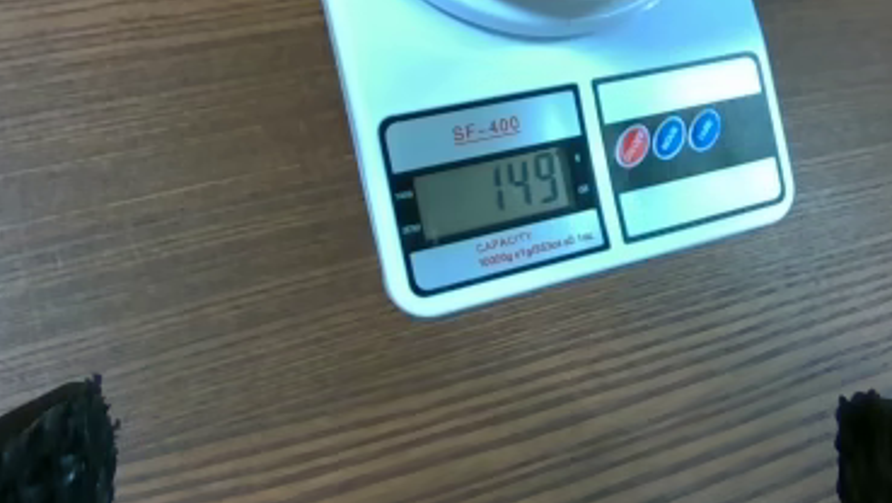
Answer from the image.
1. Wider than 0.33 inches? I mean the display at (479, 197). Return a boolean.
true
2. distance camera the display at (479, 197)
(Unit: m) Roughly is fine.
The depth is 0.25 metres.
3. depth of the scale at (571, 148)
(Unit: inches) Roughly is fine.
Approximately 10 inches.
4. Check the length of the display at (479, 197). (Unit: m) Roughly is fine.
It's 0.05 metres long.
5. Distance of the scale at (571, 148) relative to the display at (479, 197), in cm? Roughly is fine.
Close to 4 centimetres.
